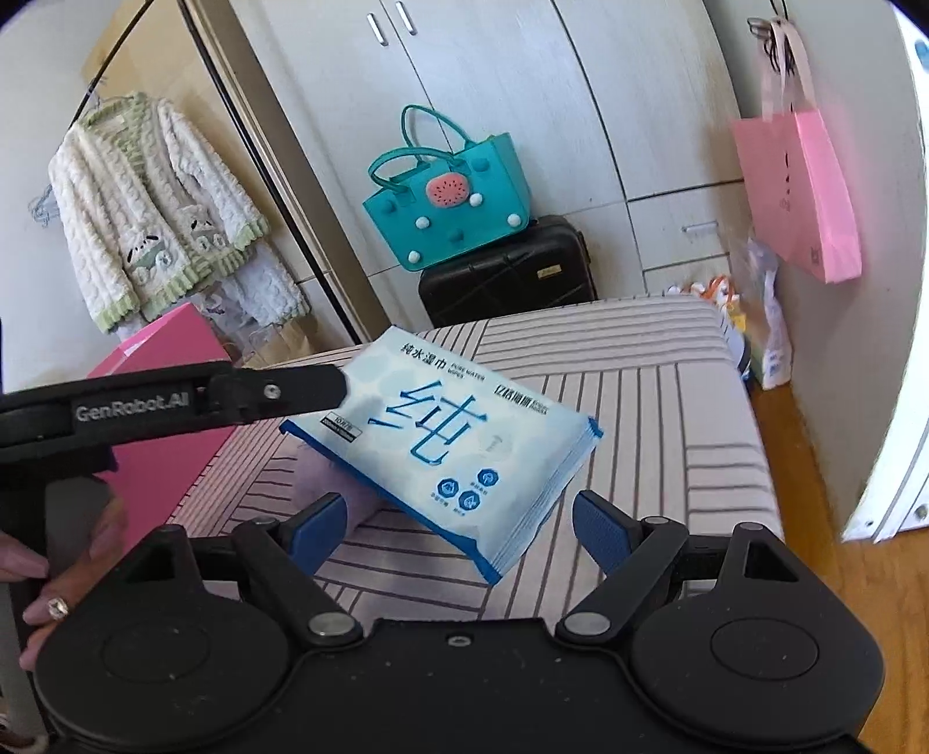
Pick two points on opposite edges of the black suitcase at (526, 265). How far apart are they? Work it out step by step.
Physical size ≈ 35.3 cm
Edges: (419, 284), (588, 255)
Apparent size = √((588 − 419)² + (284 − 255)²) = 171 px
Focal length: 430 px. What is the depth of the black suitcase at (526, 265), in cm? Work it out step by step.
Depth = focal length × physical size ÷ apparent size = 430 × 35.3 ÷ 171 = 88.8 cm
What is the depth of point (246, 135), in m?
0.700
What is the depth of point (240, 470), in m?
0.281
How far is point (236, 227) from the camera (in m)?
1.025
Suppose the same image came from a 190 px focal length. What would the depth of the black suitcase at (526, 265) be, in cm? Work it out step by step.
Depth = focal length × physical size ÷ apparent size = 190 × 35.3 ÷ 171 = 39.2 cm
